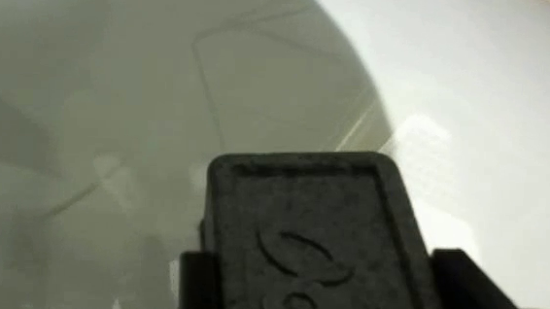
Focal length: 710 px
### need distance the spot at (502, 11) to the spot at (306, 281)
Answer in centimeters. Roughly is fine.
55 cm

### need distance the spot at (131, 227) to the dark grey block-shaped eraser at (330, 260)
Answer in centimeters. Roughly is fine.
14 cm

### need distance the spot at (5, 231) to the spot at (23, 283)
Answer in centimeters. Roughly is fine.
2 cm

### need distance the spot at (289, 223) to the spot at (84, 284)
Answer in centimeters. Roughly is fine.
11 cm

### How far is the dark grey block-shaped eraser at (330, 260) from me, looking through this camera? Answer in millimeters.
156 mm

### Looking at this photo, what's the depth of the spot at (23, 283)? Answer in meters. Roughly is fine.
0.24 m

